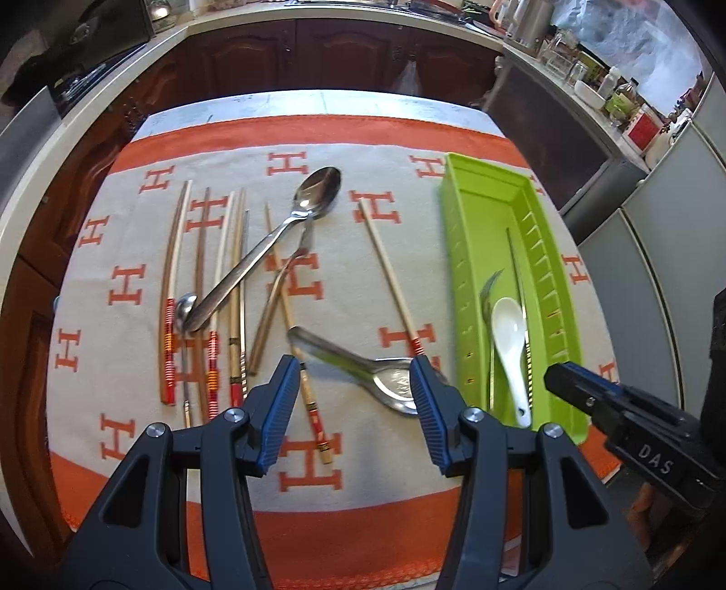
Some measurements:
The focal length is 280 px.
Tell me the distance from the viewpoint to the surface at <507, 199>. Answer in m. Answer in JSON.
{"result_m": 0.308}
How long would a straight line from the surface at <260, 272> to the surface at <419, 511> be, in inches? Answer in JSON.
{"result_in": 9.3}
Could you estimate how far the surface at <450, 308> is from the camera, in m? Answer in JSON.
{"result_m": 0.238}
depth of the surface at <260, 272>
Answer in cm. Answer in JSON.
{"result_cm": 23.0}
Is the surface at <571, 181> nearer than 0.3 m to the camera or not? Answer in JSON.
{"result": false}
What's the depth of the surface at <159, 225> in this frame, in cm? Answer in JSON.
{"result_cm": 23.8}
